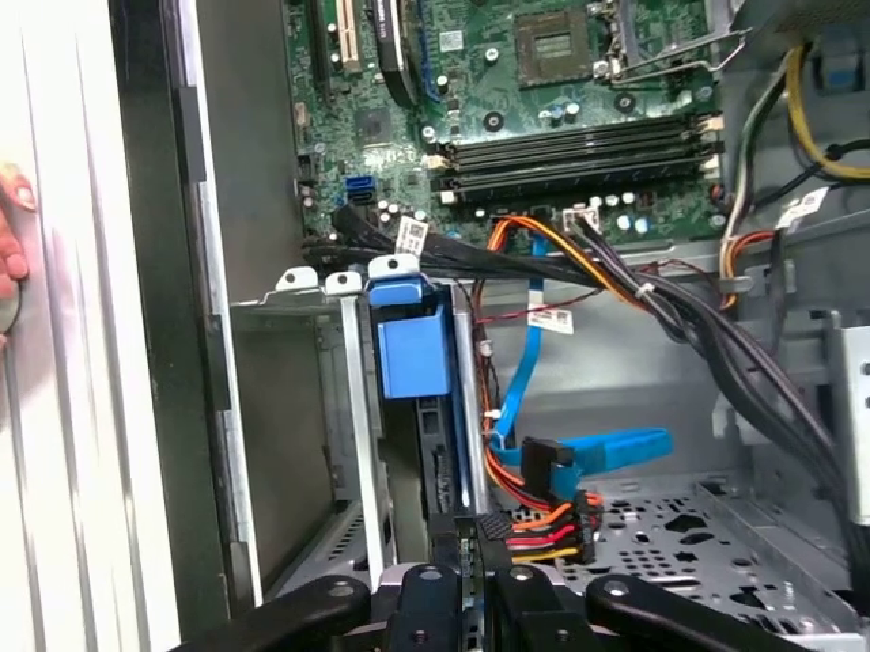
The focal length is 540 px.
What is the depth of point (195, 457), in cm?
17.6
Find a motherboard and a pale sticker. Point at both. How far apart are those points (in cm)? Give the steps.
Motherboard: at (454, 114), depth ~ 32.0 cm
Pale sticker: at (412, 231), depth ~ 25.1 cm
Offset across the image ~ 8.6 cm
Depth offset = 32.0 - 25.1 = 6.9 cm
Total distance = sqrt(offset across the image**2 + depth offset**2) = sqrt(8.6**2 + 6.9**2) = 11.0 cm
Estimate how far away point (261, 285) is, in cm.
24.7
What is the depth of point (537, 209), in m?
0.299
